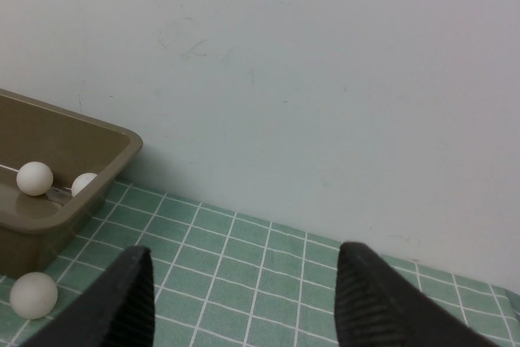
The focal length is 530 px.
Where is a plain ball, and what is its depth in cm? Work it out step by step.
Location: (34, 178)
Endpoints: (21, 191), (47, 166)
Size in pixels = √((47 − 21)² + (191 − 166)²) = 36 px
Real size ≈ 4.0 cm
Depth = focal length × real size / size in pixels = 530 × 4.0 / 36 = 58.9 cm
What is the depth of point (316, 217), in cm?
68.8
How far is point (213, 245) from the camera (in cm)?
63.0
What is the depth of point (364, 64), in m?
0.592
